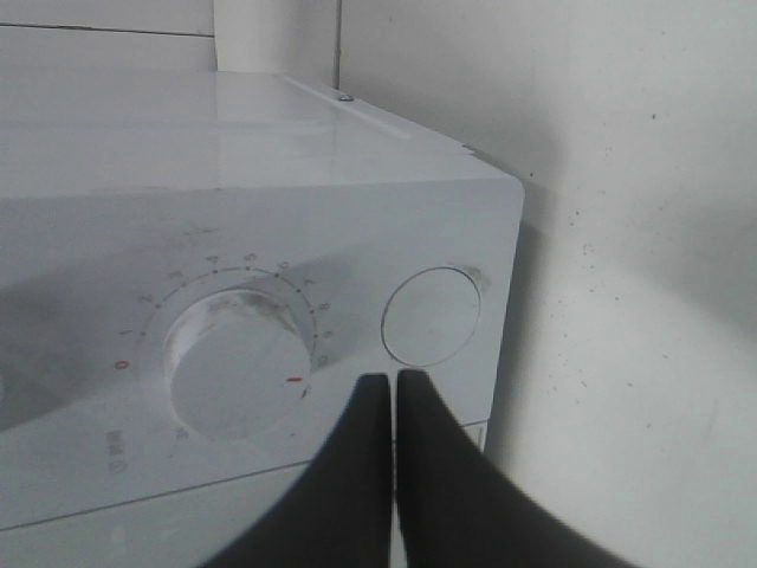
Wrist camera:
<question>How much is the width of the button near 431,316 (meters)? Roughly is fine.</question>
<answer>~0.04 metres</answer>
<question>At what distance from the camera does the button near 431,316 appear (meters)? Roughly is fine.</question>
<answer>~0.19 metres</answer>
